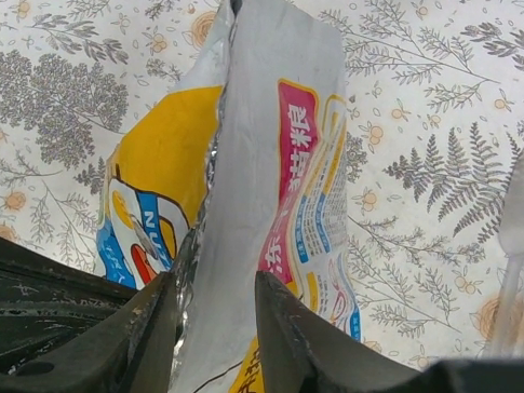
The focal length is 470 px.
With the camera's rightward direction counted as positive, is the sideways correction the gripper needs to line up with the handle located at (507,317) positive or negative? positive
For a grab at the centre of this view, which way should the robot correct to get the handle, left or right? right
